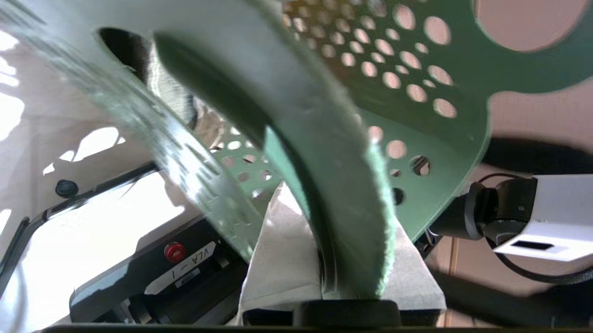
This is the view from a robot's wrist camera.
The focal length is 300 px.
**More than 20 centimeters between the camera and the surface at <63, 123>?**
Yes.

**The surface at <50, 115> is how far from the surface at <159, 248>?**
23.2 centimeters.

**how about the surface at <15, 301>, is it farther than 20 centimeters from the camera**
Yes.

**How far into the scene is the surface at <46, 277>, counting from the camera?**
35.4 centimeters.

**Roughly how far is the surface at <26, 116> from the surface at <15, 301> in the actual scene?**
22.8 centimeters.

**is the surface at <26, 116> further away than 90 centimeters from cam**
No.

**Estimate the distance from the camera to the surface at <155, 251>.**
43.4 centimeters.

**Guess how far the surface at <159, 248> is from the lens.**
43.5 centimeters.

